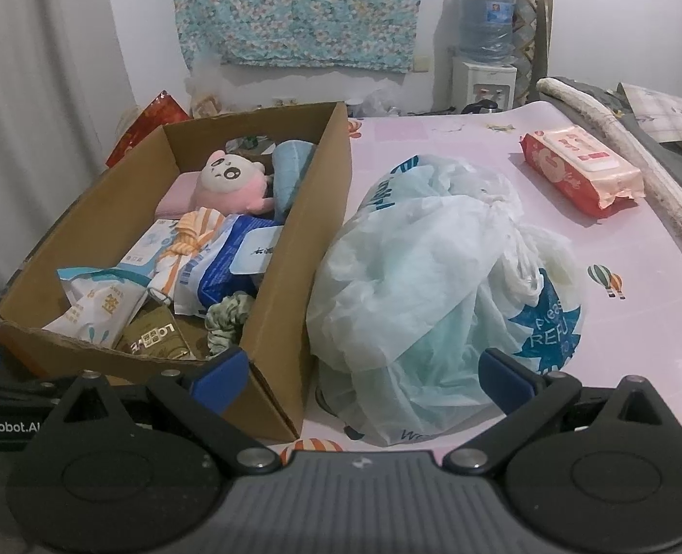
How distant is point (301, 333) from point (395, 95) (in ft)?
6.239

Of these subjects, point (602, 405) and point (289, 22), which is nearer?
point (602, 405)

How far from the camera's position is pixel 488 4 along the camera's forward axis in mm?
1203

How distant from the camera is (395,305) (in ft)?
0.680

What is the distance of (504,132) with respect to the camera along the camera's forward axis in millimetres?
586

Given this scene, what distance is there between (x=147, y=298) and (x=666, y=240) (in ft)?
2.103

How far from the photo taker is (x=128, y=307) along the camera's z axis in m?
0.328

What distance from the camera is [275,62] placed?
163.6 centimetres

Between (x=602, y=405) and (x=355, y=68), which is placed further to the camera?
(x=355, y=68)

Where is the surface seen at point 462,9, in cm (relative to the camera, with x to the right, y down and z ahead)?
(57.1, -129.9, 133.5)

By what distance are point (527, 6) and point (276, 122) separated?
5.554 feet

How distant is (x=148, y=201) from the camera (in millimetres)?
455

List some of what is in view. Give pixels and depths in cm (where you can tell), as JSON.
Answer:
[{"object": "pink table", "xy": [648, 340], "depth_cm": 25.8}, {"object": "cardboard box", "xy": [309, 243], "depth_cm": 26.8}, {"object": "water dispenser", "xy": [486, 49]}, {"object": "crumpled white plastic bag", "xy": [449, 291], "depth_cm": 21.1}, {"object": "pink plush toy", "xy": [231, 180], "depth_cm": 40.3}, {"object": "green scrunchie", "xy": [229, 318], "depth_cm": 28.9}]

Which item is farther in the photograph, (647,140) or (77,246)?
(647,140)

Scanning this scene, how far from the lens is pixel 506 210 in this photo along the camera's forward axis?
0.245 m

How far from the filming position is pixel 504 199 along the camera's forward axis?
0.255 meters

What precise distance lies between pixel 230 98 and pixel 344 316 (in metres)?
1.969

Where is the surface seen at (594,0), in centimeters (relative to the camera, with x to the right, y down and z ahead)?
(138.0, -154.8, 117.7)
